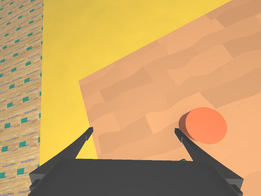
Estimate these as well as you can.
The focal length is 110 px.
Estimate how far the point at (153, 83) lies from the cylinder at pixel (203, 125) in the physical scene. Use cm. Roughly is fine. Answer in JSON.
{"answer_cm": 9}
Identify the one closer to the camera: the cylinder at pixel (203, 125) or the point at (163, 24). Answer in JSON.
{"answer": "cylinder at pixel (203, 125)"}
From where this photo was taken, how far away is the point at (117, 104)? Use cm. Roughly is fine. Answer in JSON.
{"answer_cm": 18}
